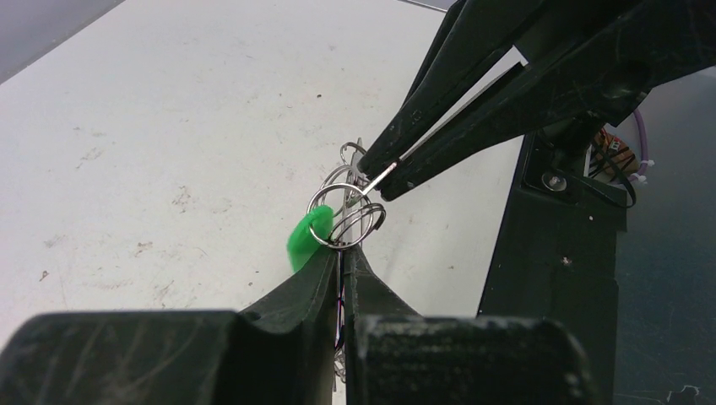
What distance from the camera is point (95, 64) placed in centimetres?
54.6

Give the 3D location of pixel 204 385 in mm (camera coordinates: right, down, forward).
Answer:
(-13, 16, 32)

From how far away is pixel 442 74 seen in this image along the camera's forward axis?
0.339 feet

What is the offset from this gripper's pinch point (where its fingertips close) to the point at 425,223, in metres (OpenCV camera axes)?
(0.086, 0.002, 0.273)

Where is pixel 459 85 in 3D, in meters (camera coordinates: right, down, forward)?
(0.030, -0.035, 0.104)

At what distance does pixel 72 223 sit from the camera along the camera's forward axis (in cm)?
40.3

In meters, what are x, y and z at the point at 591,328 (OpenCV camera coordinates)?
(0.236, 0.122, 0.362)

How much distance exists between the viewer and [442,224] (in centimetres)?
42.2

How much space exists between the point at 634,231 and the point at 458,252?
0.216m

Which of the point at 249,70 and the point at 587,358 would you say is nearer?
the point at 587,358

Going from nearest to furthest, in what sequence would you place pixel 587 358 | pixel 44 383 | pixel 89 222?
pixel 44 383 < pixel 587 358 < pixel 89 222

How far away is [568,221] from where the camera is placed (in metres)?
0.427

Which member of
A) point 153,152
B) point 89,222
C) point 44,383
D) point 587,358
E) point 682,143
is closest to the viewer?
point 44,383

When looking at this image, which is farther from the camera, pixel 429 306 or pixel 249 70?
pixel 249 70

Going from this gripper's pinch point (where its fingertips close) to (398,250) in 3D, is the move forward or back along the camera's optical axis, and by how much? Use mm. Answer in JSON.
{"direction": "forward", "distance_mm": 253}

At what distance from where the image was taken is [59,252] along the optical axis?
384 millimetres

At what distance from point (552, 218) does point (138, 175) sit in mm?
499

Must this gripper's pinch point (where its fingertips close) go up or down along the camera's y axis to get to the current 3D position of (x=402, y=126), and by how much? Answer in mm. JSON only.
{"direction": "up", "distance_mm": 42}

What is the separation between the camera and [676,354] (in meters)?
0.353

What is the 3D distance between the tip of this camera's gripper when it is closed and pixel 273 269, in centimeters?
25.4

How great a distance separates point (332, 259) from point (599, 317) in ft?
1.206

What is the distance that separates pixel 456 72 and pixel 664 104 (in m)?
0.638

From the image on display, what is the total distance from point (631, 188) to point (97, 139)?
26.84 inches

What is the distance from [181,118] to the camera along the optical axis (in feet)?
1.618

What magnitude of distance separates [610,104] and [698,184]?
0.539m

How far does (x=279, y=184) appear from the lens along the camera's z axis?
442 mm

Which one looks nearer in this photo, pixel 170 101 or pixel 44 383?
pixel 44 383
